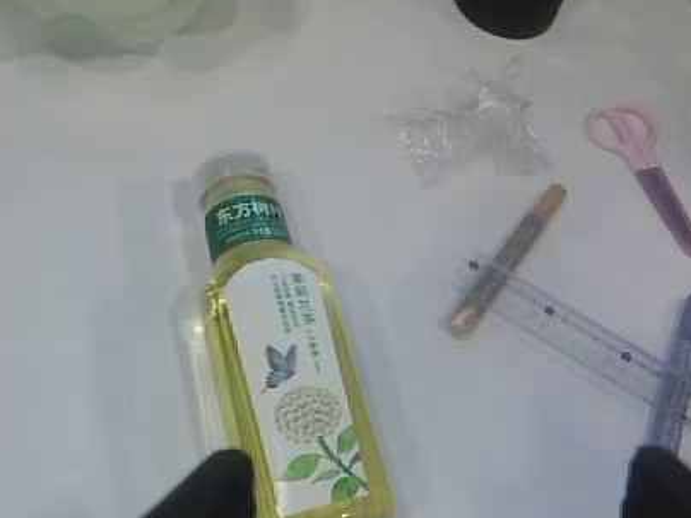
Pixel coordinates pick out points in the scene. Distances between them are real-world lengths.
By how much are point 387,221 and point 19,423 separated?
0.22m

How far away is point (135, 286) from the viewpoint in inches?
17.60

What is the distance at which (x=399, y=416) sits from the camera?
1.411 feet

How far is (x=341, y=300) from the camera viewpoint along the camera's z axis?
46.1cm

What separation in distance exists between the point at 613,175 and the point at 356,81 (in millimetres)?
179

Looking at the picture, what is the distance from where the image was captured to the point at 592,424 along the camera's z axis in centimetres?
44.5

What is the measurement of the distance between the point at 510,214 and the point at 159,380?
0.23 meters

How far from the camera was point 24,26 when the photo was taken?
1.714 ft

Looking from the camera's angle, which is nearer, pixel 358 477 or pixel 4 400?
pixel 358 477

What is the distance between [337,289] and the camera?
1.524 feet

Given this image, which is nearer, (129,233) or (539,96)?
(129,233)

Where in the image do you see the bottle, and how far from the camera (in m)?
(283,390), 0.363 m

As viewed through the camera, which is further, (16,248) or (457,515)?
(16,248)

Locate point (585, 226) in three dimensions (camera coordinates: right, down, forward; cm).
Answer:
(15.0, -2.1, 51.7)

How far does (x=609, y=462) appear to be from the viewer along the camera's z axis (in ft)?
1.43

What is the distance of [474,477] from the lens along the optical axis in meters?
0.42

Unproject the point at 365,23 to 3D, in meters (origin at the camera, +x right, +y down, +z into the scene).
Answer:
(0.014, -0.160, 0.579)

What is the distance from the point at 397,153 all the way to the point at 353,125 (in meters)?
0.03
